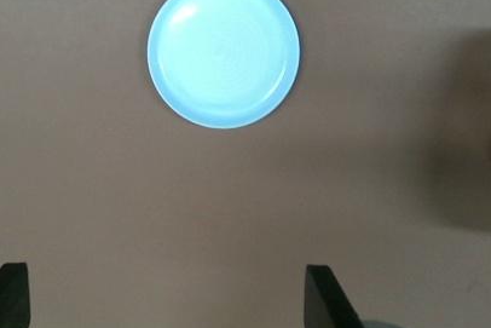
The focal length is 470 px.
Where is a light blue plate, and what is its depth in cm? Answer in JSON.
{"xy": [223, 49], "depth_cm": 58.3}
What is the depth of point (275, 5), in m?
0.562
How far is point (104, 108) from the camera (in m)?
0.615
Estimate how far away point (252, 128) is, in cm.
60.5
